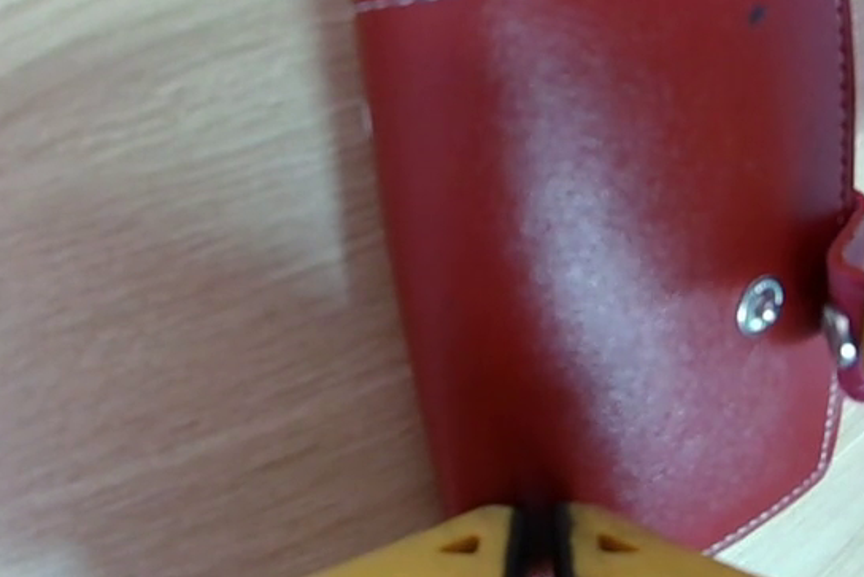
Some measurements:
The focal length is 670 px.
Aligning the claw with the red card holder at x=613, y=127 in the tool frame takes 0.8 centimeters right and 5.5 centimeters up.
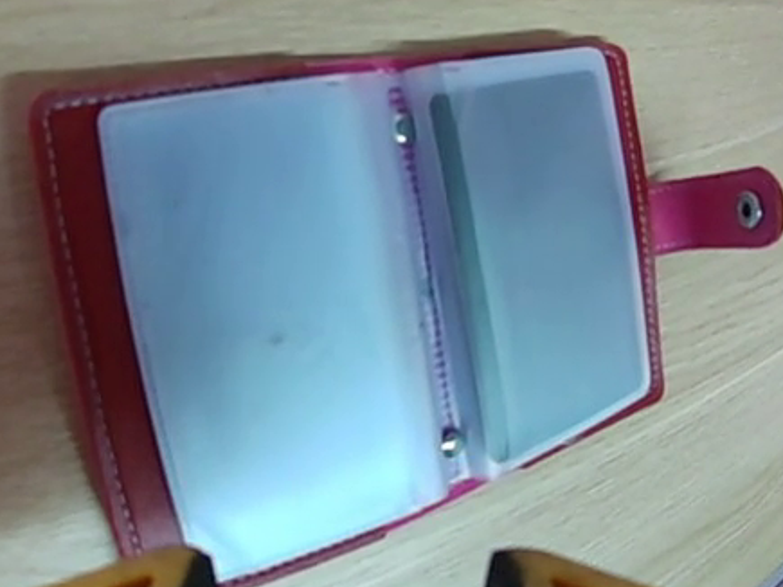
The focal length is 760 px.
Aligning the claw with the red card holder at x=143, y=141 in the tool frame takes 3.7 centimeters left and 3.4 centimeters up.
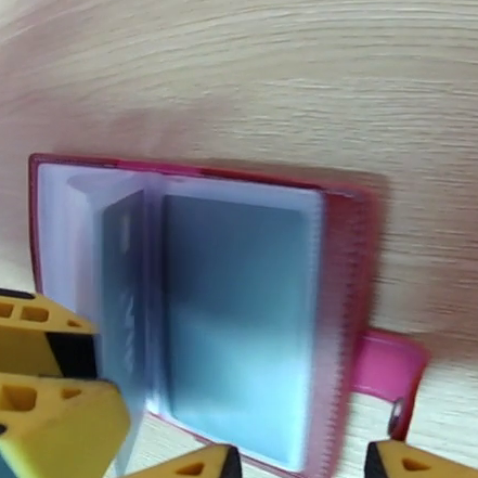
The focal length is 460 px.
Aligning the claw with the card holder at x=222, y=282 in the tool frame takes 2.7 centimeters left and 0.4 centimeters up.
